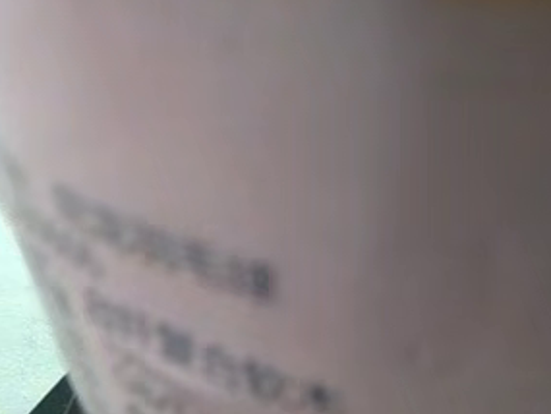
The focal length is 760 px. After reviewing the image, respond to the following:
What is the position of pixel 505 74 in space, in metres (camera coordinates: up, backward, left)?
(0.009, -0.050, -0.015)

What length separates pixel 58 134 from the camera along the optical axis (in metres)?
0.070

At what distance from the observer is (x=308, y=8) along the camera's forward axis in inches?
2.15

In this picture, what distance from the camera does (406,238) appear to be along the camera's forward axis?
0.173 feet

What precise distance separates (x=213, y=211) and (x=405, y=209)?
0.051ft

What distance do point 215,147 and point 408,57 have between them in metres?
0.017

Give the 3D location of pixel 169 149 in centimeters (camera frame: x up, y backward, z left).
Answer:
(0.5, -6.2, 0.8)

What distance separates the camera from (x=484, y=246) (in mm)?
51

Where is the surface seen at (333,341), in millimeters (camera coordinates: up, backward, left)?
(-10, -55, -4)

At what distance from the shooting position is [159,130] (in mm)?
62

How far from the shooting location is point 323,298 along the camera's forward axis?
2.18 inches

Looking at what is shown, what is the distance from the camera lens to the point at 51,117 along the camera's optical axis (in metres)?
0.070

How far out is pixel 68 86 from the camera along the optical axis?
0.069 m

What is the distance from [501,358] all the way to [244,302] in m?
0.020

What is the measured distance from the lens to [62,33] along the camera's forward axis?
0.069 meters
